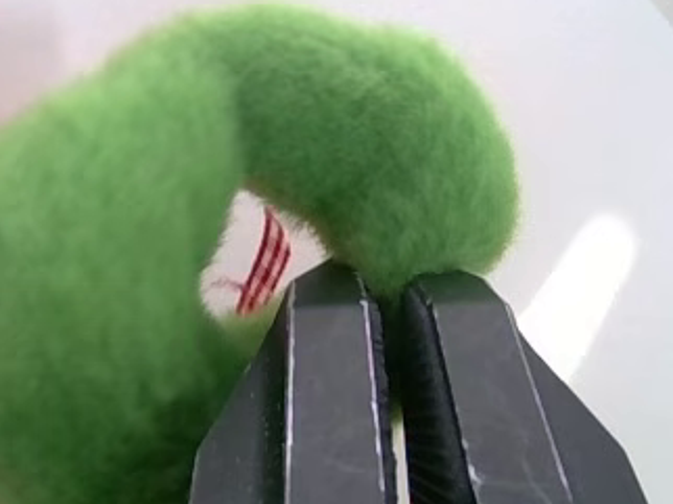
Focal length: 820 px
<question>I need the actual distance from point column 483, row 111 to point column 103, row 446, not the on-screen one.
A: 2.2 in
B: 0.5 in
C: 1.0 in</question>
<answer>A</answer>
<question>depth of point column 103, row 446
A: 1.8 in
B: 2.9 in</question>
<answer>B</answer>
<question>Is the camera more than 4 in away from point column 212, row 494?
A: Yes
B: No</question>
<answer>B</answer>
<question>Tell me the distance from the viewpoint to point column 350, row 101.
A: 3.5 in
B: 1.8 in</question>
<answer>A</answer>
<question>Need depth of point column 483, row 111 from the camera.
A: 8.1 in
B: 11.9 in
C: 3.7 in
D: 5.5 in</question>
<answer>C</answer>
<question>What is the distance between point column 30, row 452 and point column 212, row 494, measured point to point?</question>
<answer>0.8 in.</answer>
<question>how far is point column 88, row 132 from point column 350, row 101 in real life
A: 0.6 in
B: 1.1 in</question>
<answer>B</answer>
